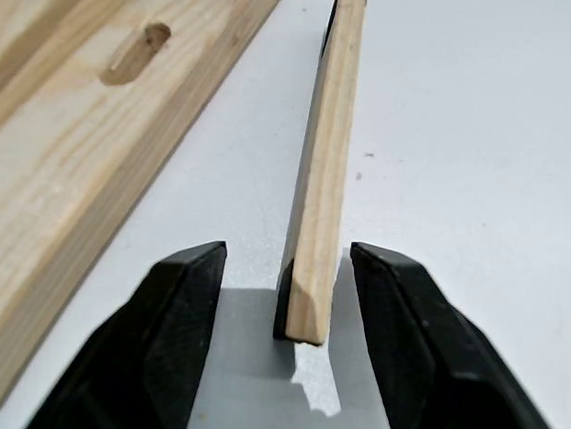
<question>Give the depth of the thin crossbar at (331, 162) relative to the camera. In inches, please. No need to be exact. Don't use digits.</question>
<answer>four inches</answer>
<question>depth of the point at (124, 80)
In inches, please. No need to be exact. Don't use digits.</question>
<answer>five inches</answer>
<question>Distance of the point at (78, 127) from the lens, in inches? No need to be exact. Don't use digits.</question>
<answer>four inches</answer>
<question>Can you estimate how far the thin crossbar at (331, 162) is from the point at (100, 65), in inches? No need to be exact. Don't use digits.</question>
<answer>four inches</answer>
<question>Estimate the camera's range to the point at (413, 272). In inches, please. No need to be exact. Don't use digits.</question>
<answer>three inches</answer>
